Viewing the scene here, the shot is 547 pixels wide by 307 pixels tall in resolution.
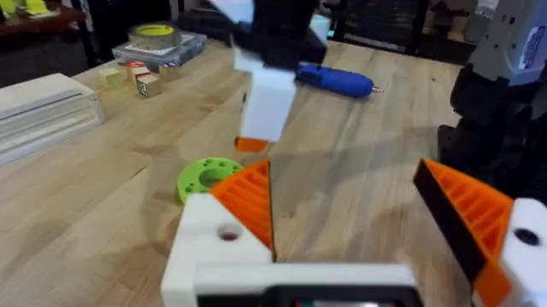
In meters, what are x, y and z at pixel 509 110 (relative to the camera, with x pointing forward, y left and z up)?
(0.375, -0.288, 0.056)

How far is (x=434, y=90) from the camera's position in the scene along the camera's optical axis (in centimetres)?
69.8

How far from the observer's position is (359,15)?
167.0 cm

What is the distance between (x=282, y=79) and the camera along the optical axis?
24.1cm

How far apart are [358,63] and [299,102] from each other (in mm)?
291

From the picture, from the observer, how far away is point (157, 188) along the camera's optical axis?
1.293 ft

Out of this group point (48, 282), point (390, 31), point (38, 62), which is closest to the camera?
point (48, 282)

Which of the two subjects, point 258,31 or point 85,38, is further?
point 85,38

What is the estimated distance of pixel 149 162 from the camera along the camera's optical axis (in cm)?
43.4

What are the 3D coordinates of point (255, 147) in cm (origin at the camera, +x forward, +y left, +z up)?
(28.1, 1.4, 0.8)

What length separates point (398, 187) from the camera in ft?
1.410

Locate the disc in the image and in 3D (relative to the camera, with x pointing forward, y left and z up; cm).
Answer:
[208,177], at (40.3, 8.1, -2.8)

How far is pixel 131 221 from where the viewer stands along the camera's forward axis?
351 mm

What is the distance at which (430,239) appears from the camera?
0.361m

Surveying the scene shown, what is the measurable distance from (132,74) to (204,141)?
251mm

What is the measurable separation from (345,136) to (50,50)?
131.01 inches

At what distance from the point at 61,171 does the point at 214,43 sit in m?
0.561

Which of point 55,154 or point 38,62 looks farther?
point 38,62
